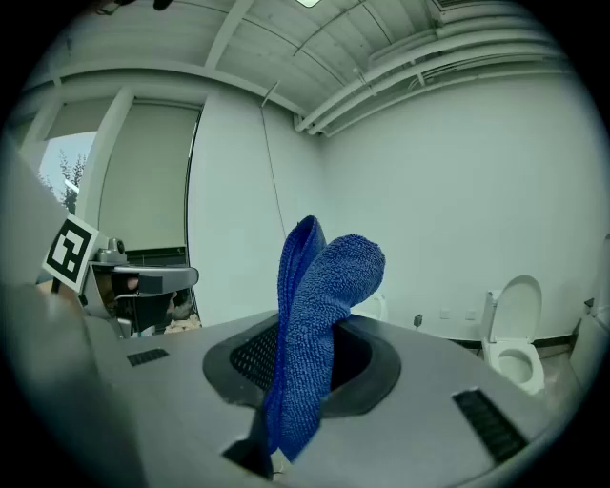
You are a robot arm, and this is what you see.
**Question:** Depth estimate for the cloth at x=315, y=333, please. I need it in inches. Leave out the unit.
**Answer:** 2.9

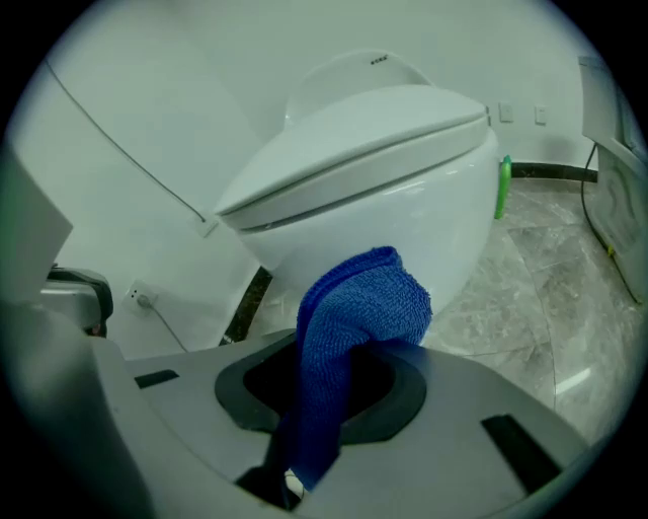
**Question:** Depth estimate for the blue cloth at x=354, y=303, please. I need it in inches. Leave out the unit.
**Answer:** 3.0

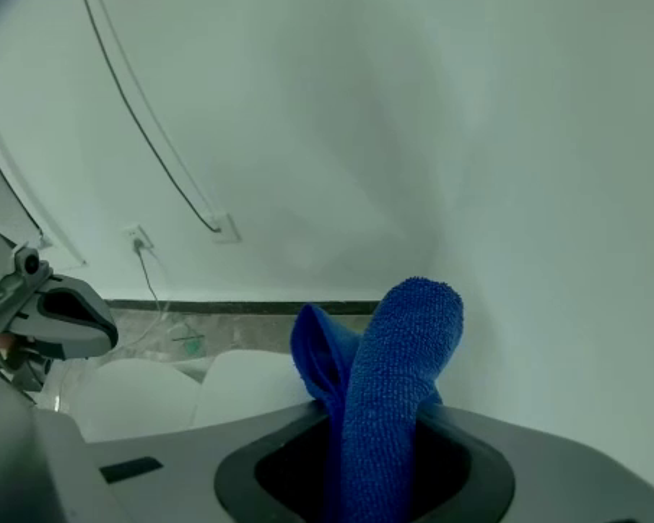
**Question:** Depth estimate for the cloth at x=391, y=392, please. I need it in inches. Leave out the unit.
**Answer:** 2.7

